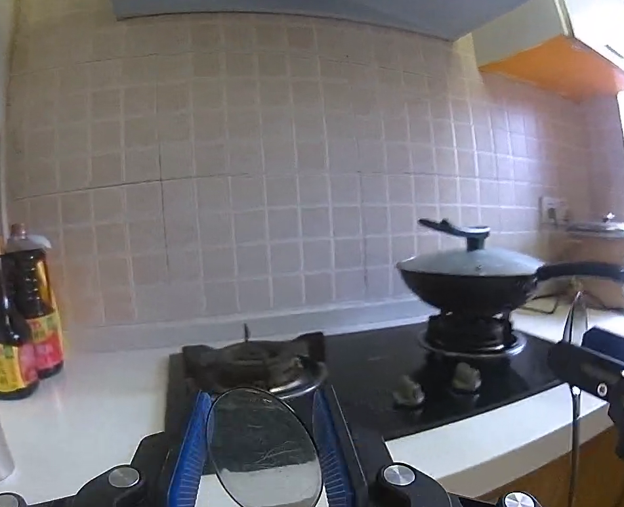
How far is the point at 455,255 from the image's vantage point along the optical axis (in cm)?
71.9

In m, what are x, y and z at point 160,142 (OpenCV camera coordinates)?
(-0.315, -0.245, 0.798)

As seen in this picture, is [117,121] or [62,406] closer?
[62,406]

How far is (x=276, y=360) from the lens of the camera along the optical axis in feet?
1.91

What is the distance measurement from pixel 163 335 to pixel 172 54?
0.63m

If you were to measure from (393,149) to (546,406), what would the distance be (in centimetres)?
69.5

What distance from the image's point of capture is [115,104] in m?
0.76

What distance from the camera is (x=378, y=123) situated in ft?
3.13

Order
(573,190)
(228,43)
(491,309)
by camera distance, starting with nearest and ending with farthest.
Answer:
1. (491,309)
2. (228,43)
3. (573,190)

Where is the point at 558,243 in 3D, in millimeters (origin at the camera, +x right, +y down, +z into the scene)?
(807, -56, 1143)

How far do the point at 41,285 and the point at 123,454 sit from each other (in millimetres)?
417

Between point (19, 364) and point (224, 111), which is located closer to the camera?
point (19, 364)

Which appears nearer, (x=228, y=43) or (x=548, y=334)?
(x=548, y=334)

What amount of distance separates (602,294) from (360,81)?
874mm

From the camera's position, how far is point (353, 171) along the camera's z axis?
93.9 cm

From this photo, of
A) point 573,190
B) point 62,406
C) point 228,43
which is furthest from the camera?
point 573,190

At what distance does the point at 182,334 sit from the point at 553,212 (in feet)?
3.83

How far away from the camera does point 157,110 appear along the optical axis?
79.1 cm

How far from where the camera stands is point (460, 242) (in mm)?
1035

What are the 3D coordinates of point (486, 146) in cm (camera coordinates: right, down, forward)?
(50.6, -31.7, 106.3)

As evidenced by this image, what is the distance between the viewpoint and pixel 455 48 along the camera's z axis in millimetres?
1020

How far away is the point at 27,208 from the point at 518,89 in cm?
139.9

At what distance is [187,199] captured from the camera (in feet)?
2.70
